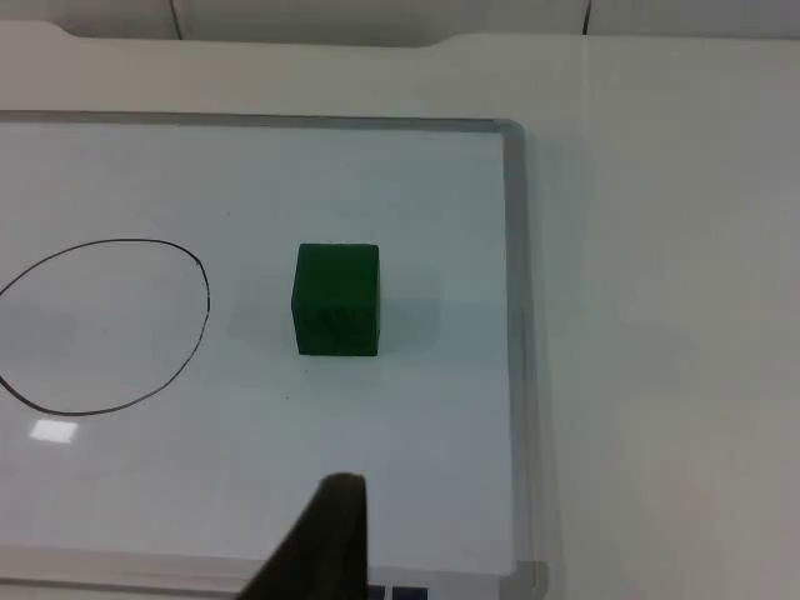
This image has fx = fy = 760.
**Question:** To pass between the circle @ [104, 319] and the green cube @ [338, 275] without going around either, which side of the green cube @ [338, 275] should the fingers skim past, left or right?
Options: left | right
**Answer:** left

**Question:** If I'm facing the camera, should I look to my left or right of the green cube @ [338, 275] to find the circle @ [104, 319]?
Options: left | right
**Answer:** right

